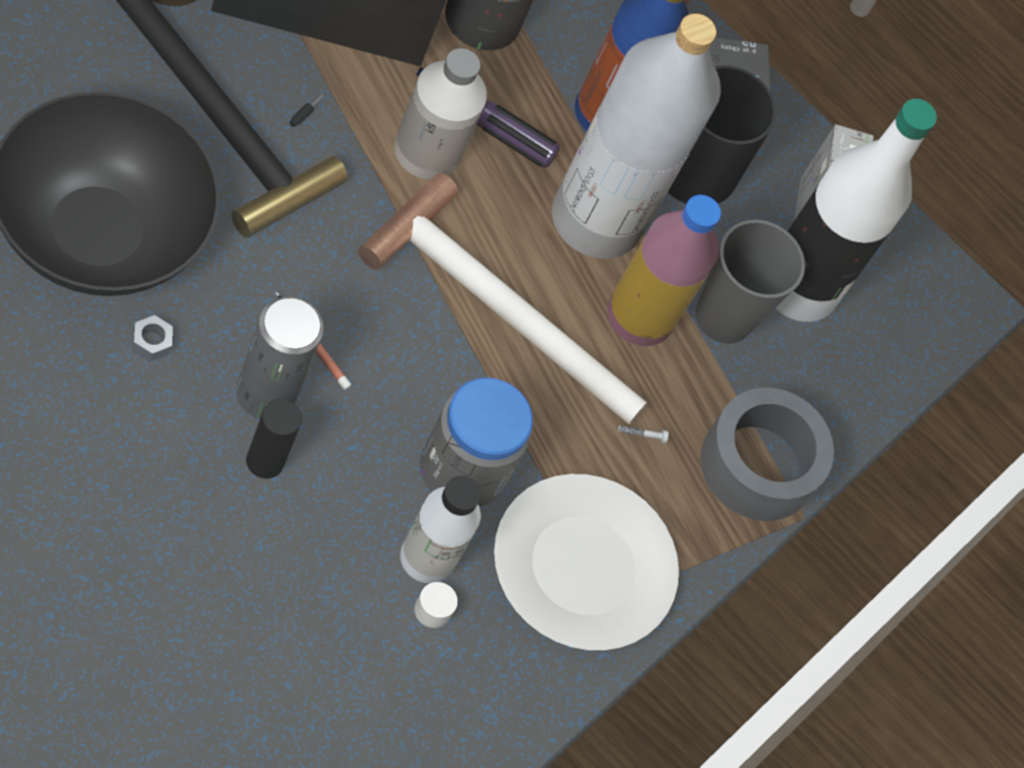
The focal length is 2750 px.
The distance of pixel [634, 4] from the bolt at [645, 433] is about 38cm.
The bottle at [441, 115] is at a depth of 241cm.
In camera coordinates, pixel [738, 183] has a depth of 259cm.
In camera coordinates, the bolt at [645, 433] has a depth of 243cm.
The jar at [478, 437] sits 227cm from the camera.
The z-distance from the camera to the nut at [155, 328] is 236cm.
